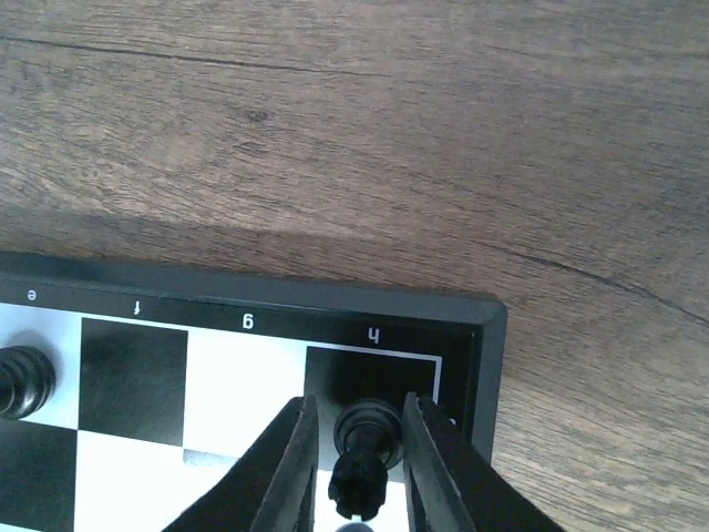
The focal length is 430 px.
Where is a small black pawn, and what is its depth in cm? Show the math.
Pixel: (28, 377)
Edge pixels: (28, 347), (28, 415)
Apparent size = 415 - 347 = 68 px
Real size: about 1.8 cm
Distance from the camera = focal length * real size / apparent size = 430 * 1.8 / 68 = 11.4 cm
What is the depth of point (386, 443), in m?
0.096
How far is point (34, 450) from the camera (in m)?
0.121
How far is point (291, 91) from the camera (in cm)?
12.1
